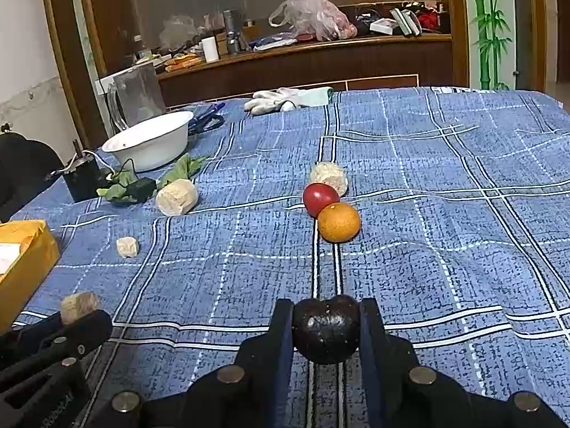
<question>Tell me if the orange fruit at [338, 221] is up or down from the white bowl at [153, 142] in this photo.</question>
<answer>down</answer>
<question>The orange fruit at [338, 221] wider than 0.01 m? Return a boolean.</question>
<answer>true</answer>
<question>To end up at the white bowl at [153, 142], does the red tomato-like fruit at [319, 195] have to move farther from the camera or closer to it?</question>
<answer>farther</answer>
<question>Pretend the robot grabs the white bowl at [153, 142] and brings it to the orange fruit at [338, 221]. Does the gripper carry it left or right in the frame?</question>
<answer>right</answer>
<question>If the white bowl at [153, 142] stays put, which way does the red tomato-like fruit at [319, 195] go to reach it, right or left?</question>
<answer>left</answer>
